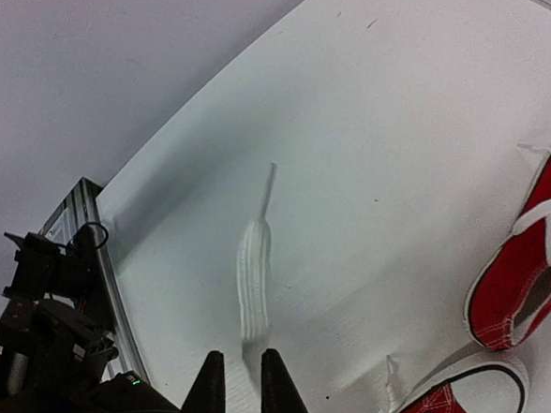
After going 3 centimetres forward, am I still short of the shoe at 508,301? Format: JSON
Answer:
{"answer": true}
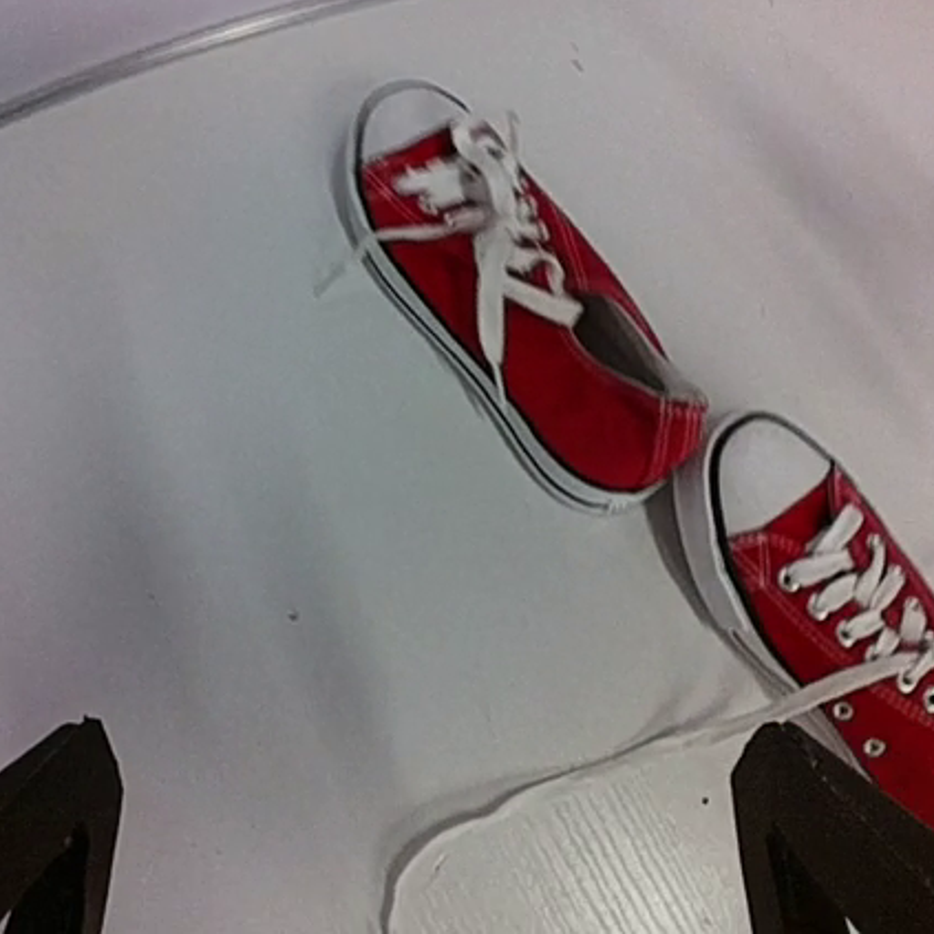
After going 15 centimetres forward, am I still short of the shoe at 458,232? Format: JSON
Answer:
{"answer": true}
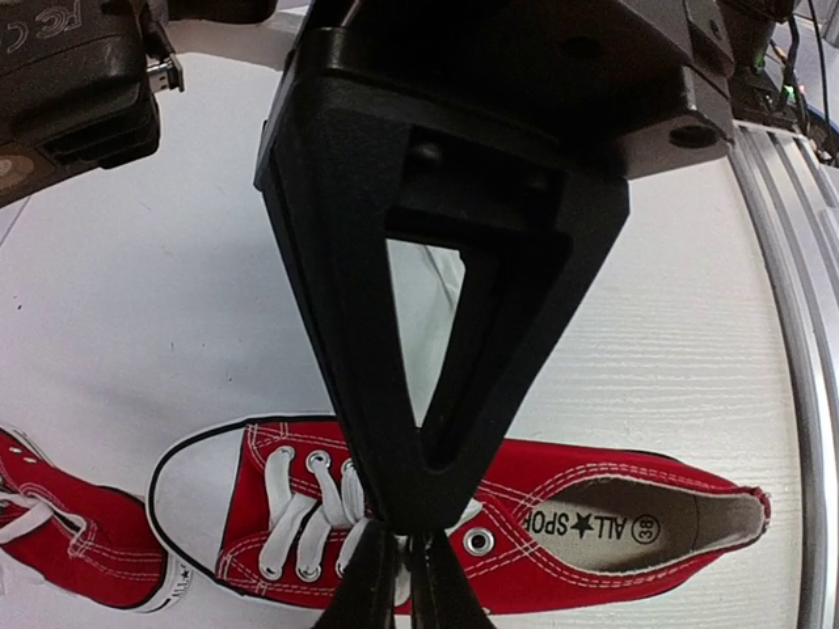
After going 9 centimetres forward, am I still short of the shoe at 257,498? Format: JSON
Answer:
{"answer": false}
